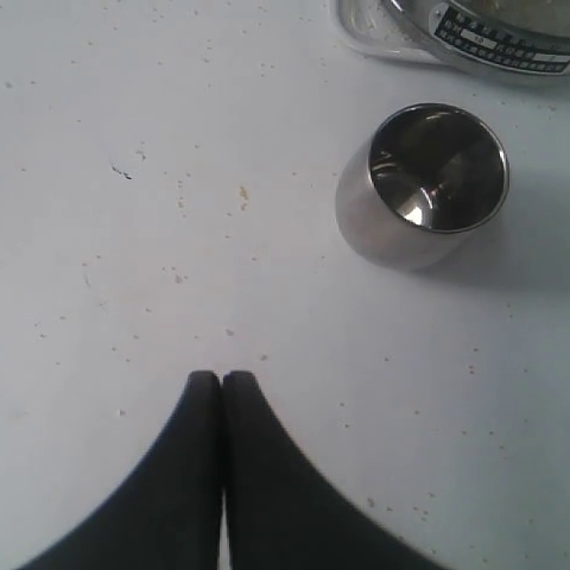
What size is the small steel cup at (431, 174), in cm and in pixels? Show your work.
True size ≈ 8.8 cm
Endpoints: (349, 244), (488, 127)
Apparent size = √((488 - 349)² + (244 - 127)²) = 182 px
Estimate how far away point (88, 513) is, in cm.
29.2
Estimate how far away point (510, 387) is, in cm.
31.7
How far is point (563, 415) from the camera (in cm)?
31.4
